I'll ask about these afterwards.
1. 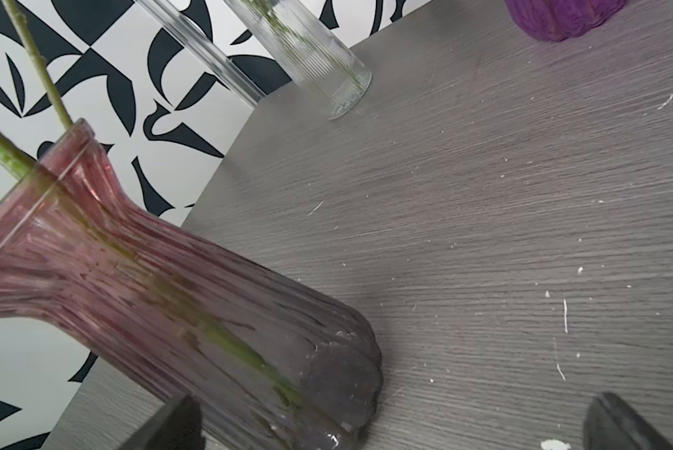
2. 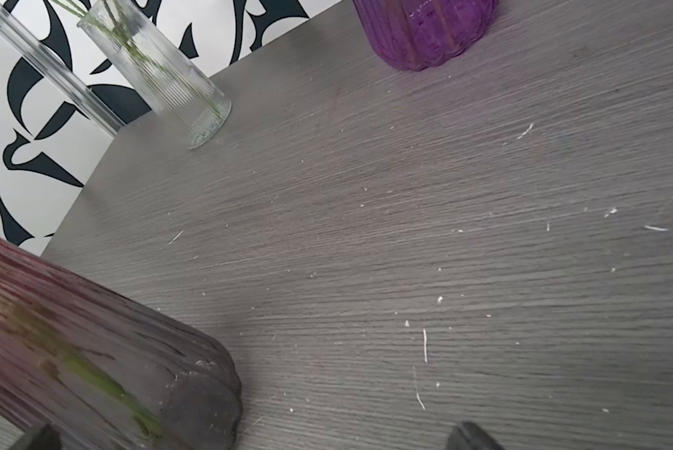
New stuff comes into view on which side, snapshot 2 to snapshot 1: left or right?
left
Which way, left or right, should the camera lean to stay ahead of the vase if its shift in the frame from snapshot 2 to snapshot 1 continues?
right
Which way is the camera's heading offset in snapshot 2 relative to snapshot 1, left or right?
right
